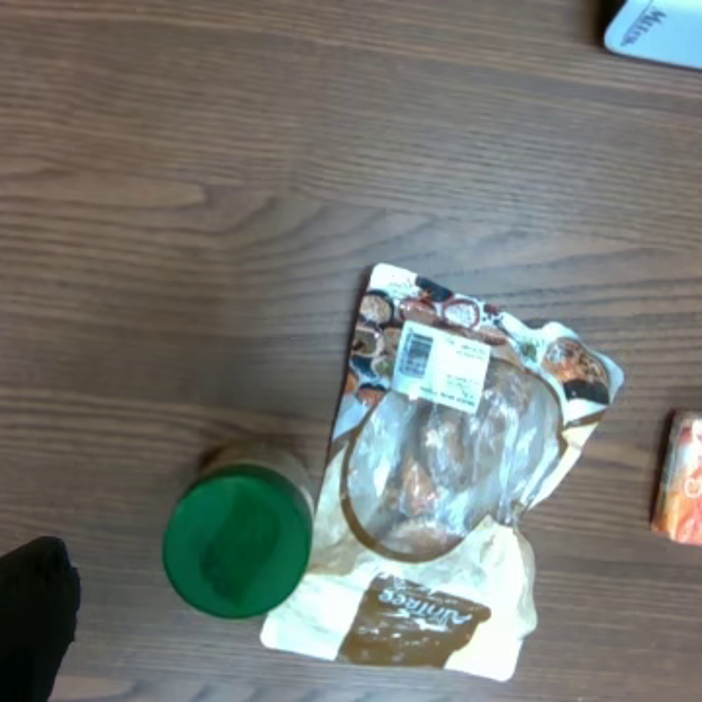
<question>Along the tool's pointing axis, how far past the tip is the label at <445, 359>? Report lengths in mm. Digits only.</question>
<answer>233</answer>
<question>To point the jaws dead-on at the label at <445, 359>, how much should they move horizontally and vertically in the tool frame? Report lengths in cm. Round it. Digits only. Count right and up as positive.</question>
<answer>3, -8</answer>
